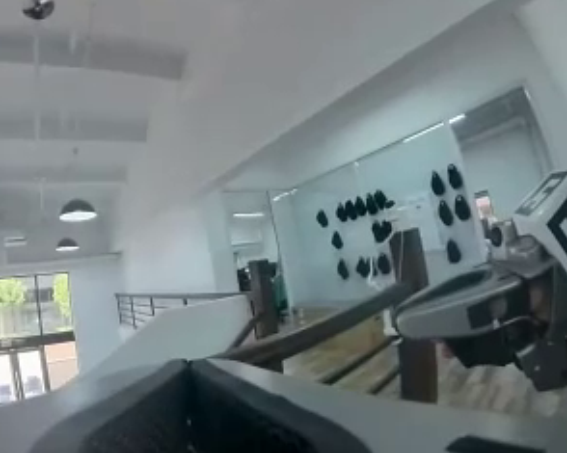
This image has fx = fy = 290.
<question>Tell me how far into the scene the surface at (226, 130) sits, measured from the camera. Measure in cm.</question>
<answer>275 cm</answer>
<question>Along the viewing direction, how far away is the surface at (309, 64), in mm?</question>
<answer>1997 mm</answer>
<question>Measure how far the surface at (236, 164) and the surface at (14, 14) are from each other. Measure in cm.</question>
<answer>261 cm</answer>
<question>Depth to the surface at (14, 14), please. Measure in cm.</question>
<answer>152 cm</answer>
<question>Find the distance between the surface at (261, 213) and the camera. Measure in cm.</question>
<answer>481 cm</answer>
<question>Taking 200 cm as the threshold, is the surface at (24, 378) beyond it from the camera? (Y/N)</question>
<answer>Y</answer>
